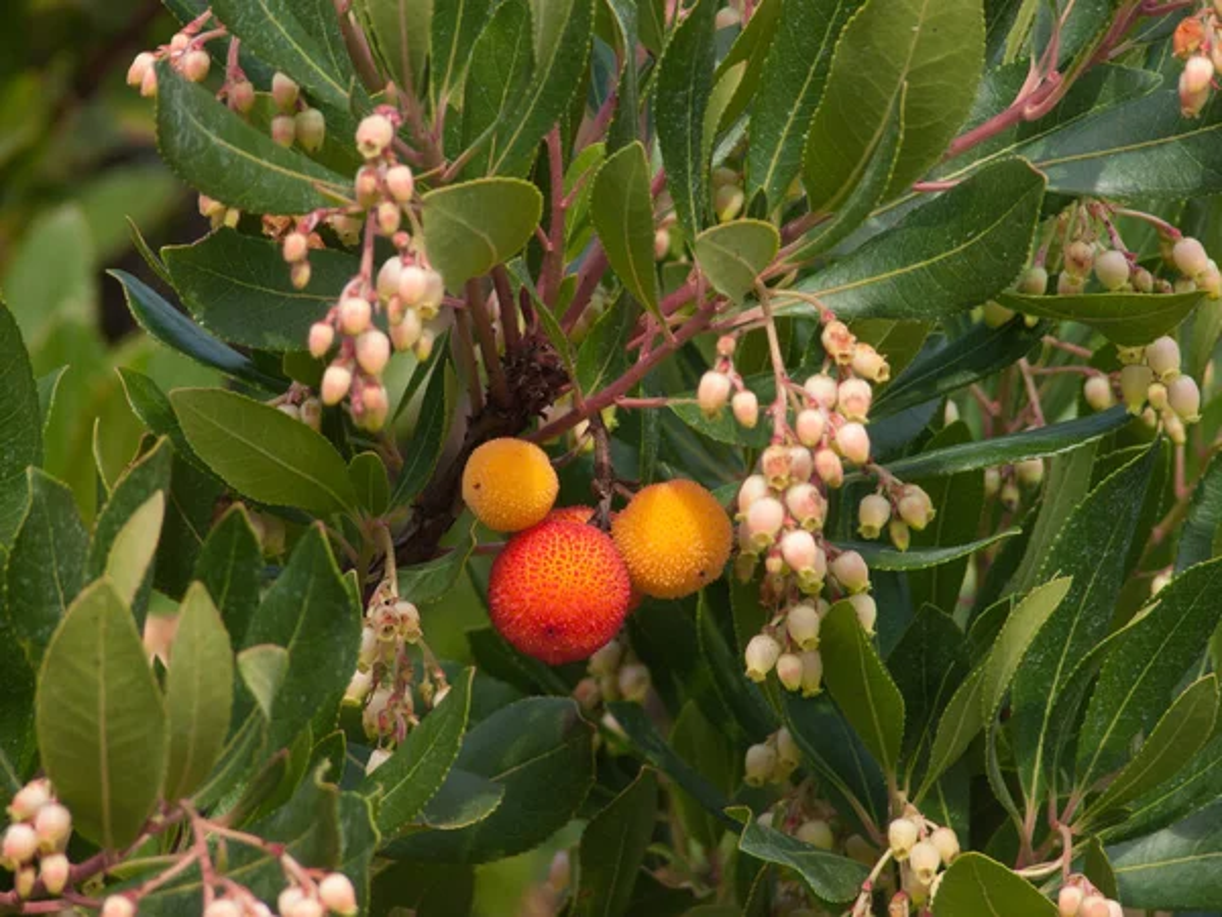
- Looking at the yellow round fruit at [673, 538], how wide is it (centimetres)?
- 1.7 centimetres
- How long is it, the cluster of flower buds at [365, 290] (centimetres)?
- 4.4 centimetres
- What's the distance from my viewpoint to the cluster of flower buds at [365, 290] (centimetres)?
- 39.0 centimetres
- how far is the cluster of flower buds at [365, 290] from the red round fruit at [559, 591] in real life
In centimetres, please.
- 6.3 centimetres
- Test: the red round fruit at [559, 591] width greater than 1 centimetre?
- yes
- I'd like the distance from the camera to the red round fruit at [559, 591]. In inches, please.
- 16.9 inches
